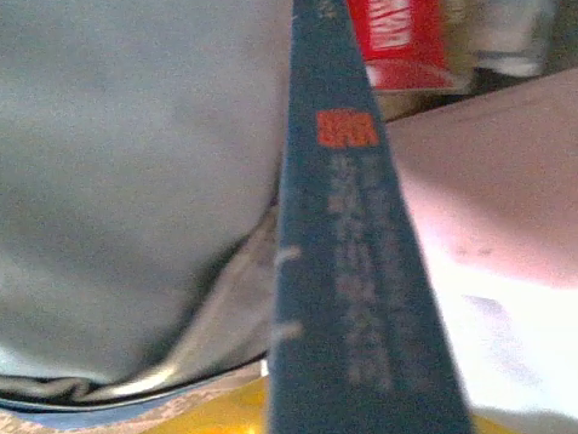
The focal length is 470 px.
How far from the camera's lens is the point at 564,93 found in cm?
17.8

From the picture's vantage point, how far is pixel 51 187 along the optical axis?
187 mm

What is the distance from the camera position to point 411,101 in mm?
271

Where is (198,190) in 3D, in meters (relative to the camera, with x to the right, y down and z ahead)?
(-0.043, -0.013, 0.230)

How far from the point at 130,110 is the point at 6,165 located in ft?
0.17

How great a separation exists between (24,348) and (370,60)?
0.728ft

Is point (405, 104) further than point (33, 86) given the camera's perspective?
Yes

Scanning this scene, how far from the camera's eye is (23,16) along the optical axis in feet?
0.55

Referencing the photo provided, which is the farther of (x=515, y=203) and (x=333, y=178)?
(x=515, y=203)

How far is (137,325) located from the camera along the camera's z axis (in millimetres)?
208

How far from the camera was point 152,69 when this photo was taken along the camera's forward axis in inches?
7.88

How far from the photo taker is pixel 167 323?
0.22 m

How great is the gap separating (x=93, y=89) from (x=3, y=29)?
0.04 meters

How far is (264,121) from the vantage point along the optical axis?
246 mm

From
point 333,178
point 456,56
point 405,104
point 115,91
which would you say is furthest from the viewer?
point 405,104

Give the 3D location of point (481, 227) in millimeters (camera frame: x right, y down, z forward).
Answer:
(88, 5, 211)

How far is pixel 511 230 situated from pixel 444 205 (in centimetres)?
4.1
